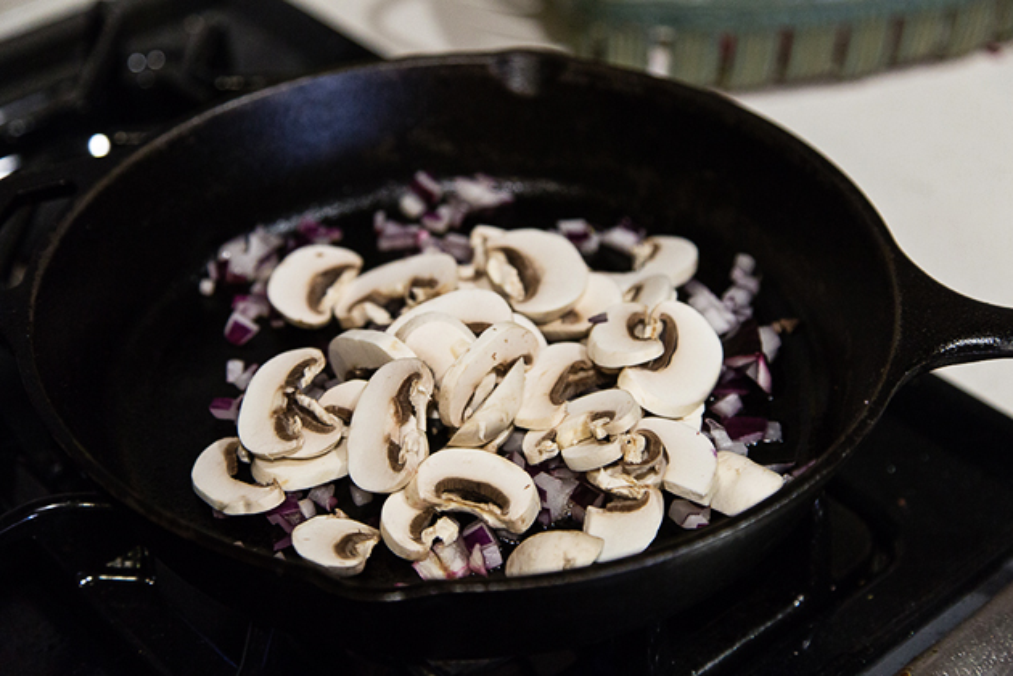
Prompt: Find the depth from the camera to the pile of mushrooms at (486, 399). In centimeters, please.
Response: Roughly 37.0 cm from the viewpoint.

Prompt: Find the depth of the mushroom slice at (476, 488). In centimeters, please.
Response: Roughly 35.6 cm from the viewpoint.

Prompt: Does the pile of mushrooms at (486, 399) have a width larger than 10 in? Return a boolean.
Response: False

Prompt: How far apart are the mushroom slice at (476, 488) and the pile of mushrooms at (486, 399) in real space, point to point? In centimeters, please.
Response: Looks like 2.7 cm.

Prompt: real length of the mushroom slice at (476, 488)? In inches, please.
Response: Looks like 1.3 in.

